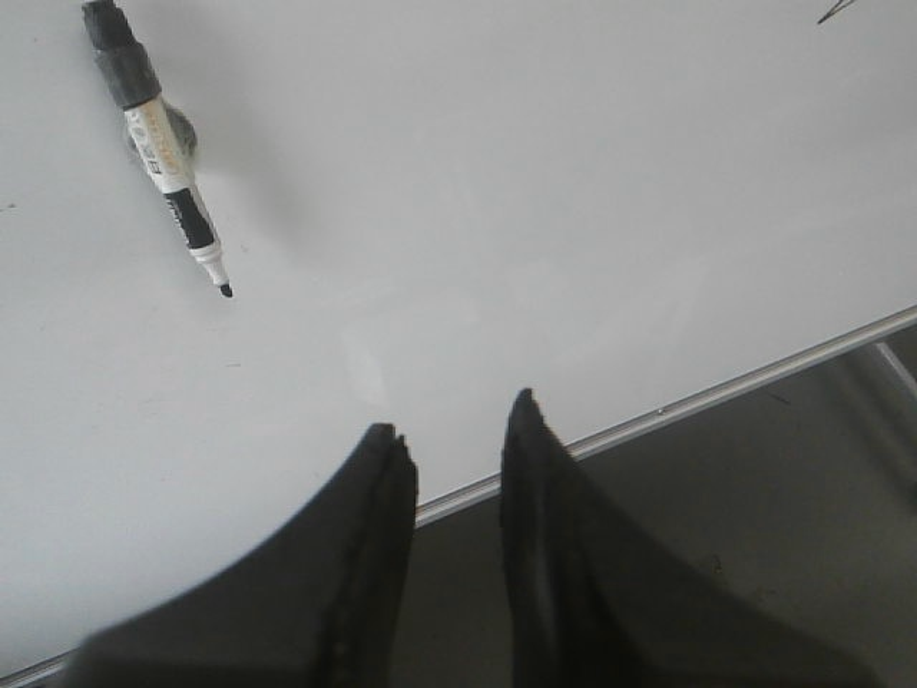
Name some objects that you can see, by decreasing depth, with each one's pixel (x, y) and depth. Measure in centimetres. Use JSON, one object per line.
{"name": "small gray round object", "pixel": [185, 134], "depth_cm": 31.9}
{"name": "black and white marker", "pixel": [123, 62], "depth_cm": 29.0}

